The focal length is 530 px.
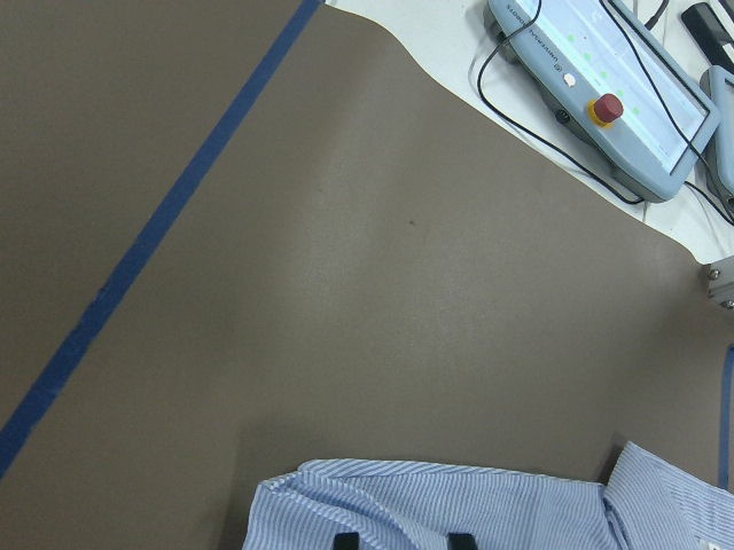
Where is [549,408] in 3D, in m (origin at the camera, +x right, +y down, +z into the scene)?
(0.111, 0.079, 0.324)

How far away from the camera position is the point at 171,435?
0.761 feet

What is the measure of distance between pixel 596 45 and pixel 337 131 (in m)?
0.45

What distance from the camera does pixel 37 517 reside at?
20.3 centimetres

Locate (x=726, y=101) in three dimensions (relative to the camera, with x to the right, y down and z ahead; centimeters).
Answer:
(48.4, -23.8, 71.4)

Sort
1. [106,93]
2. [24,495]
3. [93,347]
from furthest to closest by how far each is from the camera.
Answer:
1. [106,93]
2. [93,347]
3. [24,495]

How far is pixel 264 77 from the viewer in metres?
0.32

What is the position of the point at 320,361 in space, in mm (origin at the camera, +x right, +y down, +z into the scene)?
(-24, 43, 272)

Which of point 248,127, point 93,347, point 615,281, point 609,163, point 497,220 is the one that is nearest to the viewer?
point 93,347

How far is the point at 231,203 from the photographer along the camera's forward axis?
0.920ft

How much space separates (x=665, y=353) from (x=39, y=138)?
16.18 inches

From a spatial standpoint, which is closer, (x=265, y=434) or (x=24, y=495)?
(x=24, y=495)

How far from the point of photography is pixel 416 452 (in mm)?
278

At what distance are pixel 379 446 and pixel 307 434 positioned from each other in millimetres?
38

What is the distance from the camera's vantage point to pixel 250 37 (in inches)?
12.68

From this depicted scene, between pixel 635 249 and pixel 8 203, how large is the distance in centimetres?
40.3

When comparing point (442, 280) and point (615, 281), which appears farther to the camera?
point (615, 281)

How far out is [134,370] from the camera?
23.5 cm

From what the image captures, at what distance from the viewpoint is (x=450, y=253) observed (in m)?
0.33

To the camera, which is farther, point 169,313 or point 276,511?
point 169,313

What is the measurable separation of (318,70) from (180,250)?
0.15 metres

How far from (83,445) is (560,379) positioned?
265mm

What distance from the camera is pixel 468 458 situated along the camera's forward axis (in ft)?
0.95
